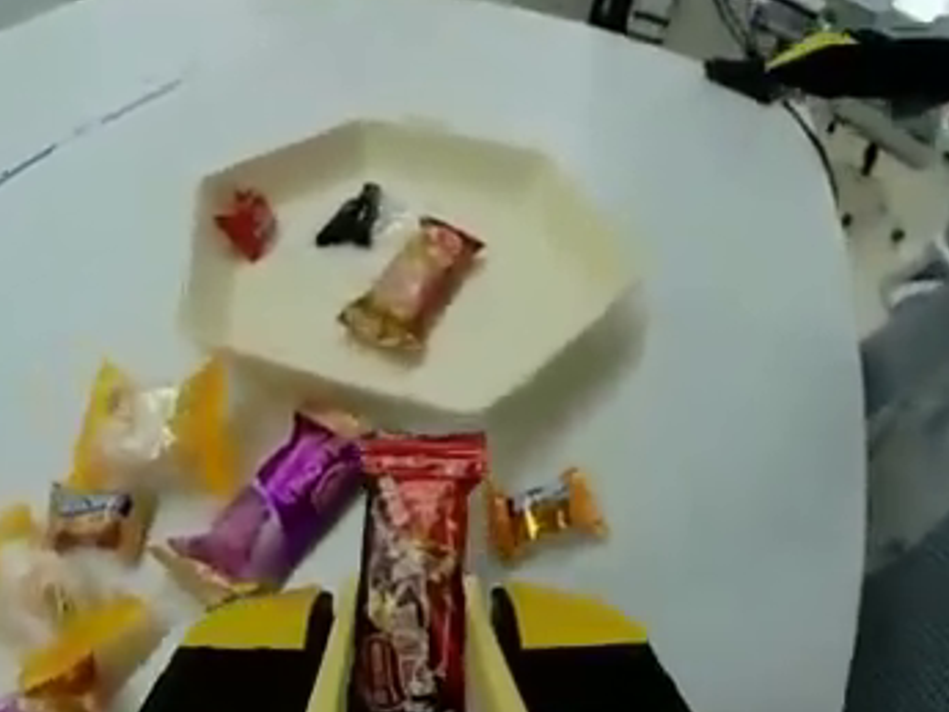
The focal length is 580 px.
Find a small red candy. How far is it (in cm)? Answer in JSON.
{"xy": [246, 221], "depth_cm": 27.9}
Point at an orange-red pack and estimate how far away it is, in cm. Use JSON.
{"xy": [411, 284], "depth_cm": 25.4}
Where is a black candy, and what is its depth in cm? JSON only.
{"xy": [353, 213], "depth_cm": 29.9}
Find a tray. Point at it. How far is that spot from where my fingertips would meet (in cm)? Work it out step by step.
Where the fingertips would meet: pixel (392, 567), depth ~ 12.4 cm
Tray: pixel (568, 284), depth ~ 28.0 cm
Forward = object depth - fingertip depth = 28.0 - 12.4 = 15.6 cm
Right of the fingertips ~ 8.4 cm
Down from the fingertips ~ -7.9 cm
Straight-line distance = sqrt(forward**2 + right**2 + down**2) = sqrt(15.6**2 + 8.4**2 + (-7.9)**2) = 19.4 cm
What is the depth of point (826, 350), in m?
0.27
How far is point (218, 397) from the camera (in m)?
0.20
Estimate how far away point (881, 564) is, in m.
0.19
